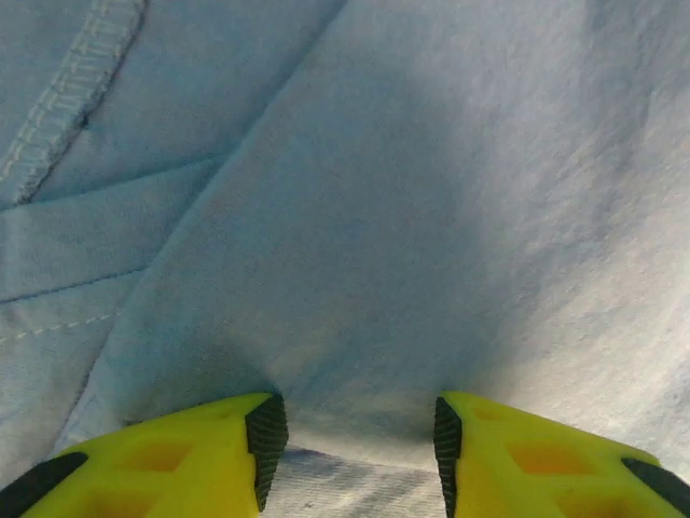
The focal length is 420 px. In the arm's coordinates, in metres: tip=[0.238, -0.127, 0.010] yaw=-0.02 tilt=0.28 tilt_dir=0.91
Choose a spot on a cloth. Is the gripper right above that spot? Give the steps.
Cloth: pixel (378, 217)
Spot straight below the gripper: (349, 410)
Gap right in the image ≈ 0.006 m
Gap up in the image ≈ 0.043 m
Image right, in the arm's axes = (cos(yaw), sin(yaw)) = (cos(-0.02), sin(-0.02)) = (1.000, -0.020)
Image up, in the arm's axes = (-sin(yaw), cos(yaw)) = (0.020, 1.000)
Move = gap right · image right + gap up · image up = 0.006 · (1.000, -0.020) + 0.043 · (0.020, 1.000) = (0.007, 0.043) m
Target = tip + move = (0.238, -0.127) + (0.007, 0.043) = (0.245, -0.084) m
Distance to move = √(0.007² + 0.043²) = 0.044 m
Lined up (within 0.02 m)? 0.044 ≥ 0.02, so no
